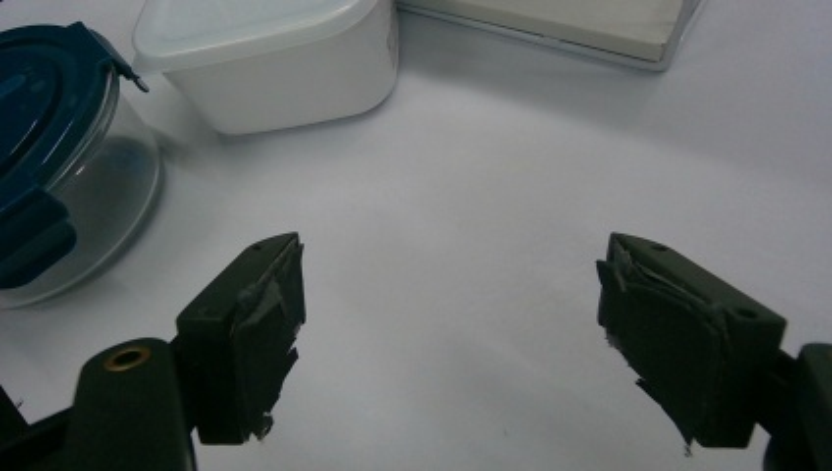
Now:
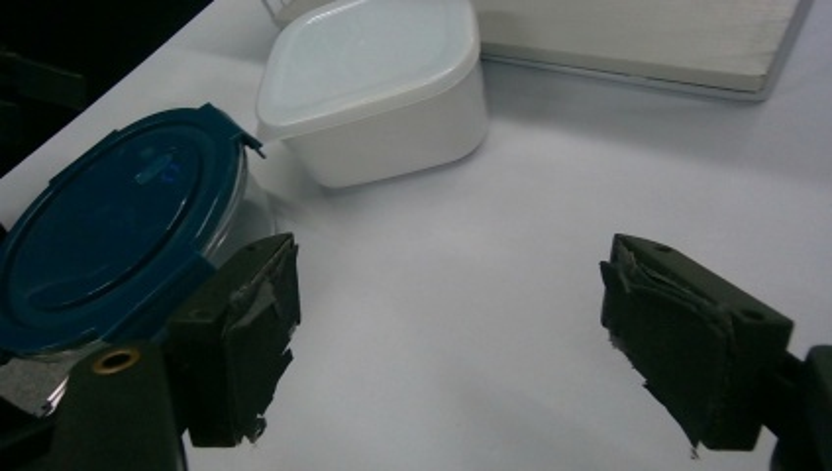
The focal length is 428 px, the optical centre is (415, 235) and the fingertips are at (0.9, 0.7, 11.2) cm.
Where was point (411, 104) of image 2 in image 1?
[304, 44]
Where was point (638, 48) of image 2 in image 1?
[551, 8]
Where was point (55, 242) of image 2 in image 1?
out of view
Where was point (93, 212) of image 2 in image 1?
out of view
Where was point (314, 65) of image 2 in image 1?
out of view
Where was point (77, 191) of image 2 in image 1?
out of view
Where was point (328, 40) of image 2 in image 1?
out of view
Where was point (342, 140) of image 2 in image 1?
[232, 79]
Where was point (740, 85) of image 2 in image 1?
[643, 53]
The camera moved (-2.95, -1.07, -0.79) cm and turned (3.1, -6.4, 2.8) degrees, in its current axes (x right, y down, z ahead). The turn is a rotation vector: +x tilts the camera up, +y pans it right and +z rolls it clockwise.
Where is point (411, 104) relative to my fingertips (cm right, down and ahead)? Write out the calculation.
In image 1: (304, 44)
Lens distortion: small
Without the rotation = (304, 44) rotated by (-3.1, 6.4, -2.8) degrees = (347, 79)
Disparity in x = 347 - 411 = -64 px
Pixels from centre = 347 - 415 = -68 px
Depth = (focal length · move right - pixels from centre · move ahead) / disparity = (428 · (-2.95) - (-68) · (-0.79)) / (-64) = (-1262.6 - 53.72) / (-64) = -1316.32 / (-64) = 20.6 cm
Right of the camera = (x - centre x) · depth / focal length = (411 - 415) · 20.6 / 428 = -0.2 cm
Down from the camera = (y - centre y) · depth / focal length = (104 - 235) · 20.6 / 428 = -6.3 cm
From the fingertips = (right, down, depth) - fingertips = (-0.2, -6.3, 20.6) - (0.9, 0.7, 11.2) = (-1.1, -7.0, 9.4) cm
Between the fingers? no
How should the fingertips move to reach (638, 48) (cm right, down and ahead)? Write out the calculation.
In image 1: (551, 8)
Lens distortion: small
Without the rotation = (551, 8) rotated by (-3.1, 6.4, -2.8) degrees = (590, 21)
Disparity in x = 590 - 638 = -48 px
Pixels from centre = 590 - 415 = 175 px
Depth = (focal length · move right - pixels from centre · move ahead) / disparity = (428 · (-2.95) - 175 · (-0.79)) / (-48) = (-1262.6 - (-138.25)) / (-48) = -1124.35 / (-48) = 23.4 cm
Right of the camera ≈ 12.4 cm
Down from the camera ≈ -10.3 cm
From the fingertips = (right, down, depth) - fingertips = (12.4, -10.3, 23.4) - (0.9, 0.7, 11.2) = (11.5, -11.0, 12.2) cm
Between the fingers? no
